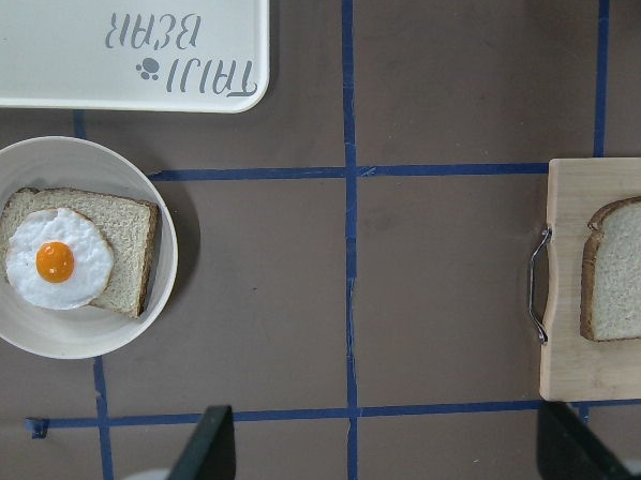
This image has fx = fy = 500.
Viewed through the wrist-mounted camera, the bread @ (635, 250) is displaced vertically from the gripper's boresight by 0.015 m up.
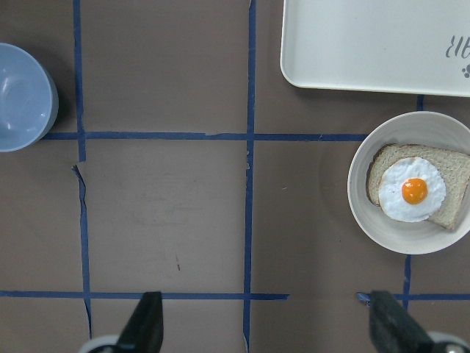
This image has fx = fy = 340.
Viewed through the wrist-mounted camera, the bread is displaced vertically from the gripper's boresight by 0.041 m up.
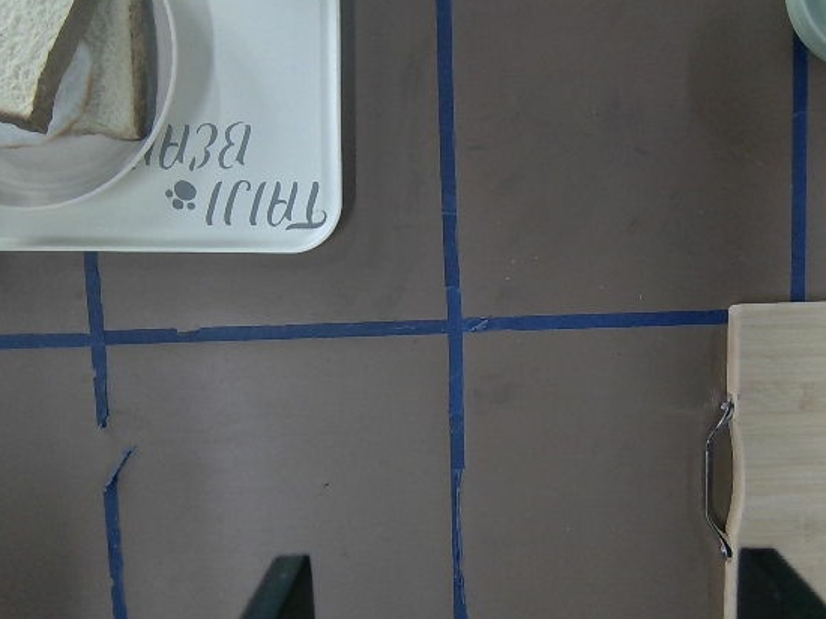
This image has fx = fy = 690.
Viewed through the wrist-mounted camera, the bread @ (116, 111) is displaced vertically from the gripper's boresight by 0.161 m up.
